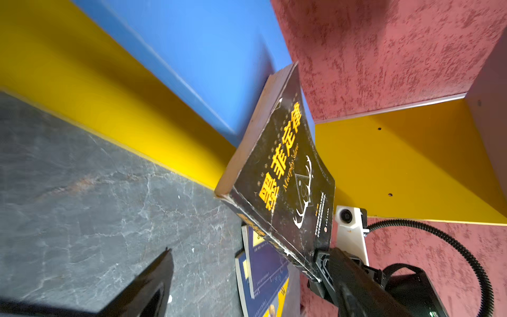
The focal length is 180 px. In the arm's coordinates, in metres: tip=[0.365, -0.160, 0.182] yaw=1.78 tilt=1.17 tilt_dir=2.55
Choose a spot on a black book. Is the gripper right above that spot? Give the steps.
Black book: at (275, 186)
Where the gripper would land: (102, 235)
Offset right in the picture ≈ 0.057 m
Offset up in the picture ≈ 0.041 m
Picture right, in the arm's axes = (cos(yaw), sin(yaw)) = (cos(1.78), sin(1.78)) = (-0.208, 0.978)
Picture up, in the arm's axes = (-sin(yaw), cos(yaw)) = (-0.978, -0.208)
Move = offset right · picture right + offset up · picture up = 0.057 · (-0.208, 0.978) + 0.041 · (-0.978, -0.208) = (-0.052, 0.047) m
New position = tip + move = (0.365, -0.160) + (-0.052, 0.047) = (0.313, -0.113) m
Distance to move = √((-0.052)² + 0.047²) = 0.070 m
Lined up (within 0.02 m)? 0.070 ≥ 0.02, so no
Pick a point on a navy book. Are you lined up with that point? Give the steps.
Navy book: at (266, 305)
Where the gripper would land: (102, 235)
Offset right in the picture ≈ 0.322 m
Offset up in the picture ≈ -0.179 m
Picture right, in the arm's axes = (cos(yaw), sin(yaw)) = (cos(1.78), sin(1.78)) = (-0.208, 0.978)
Picture up, in the arm's axes = (-sin(yaw), cos(yaw)) = (-0.978, -0.208)
Move = offset right · picture right + offset up · picture up = 0.322 · (-0.208, 0.978) + (-0.179) · (-0.978, -0.208) = (0.108, 0.352) m
New position = tip + move = (0.365, -0.160) + (0.108, 0.352) = (0.473, 0.192) m
Distance to move = √(0.108² + 0.352²) = 0.368 m
Lined up (within 0.02 m)? 0.368 ≥ 0.02, so no
